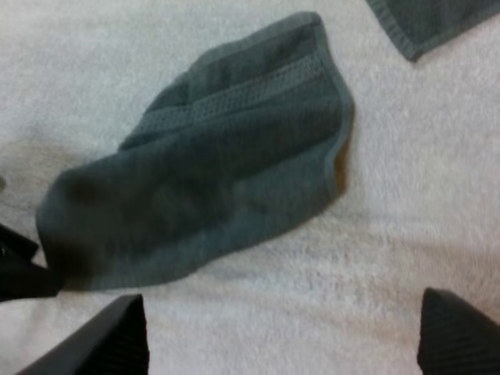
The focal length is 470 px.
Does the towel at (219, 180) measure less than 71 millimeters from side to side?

No

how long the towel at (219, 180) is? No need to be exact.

329 millimeters

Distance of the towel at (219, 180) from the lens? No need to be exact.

431 millimeters

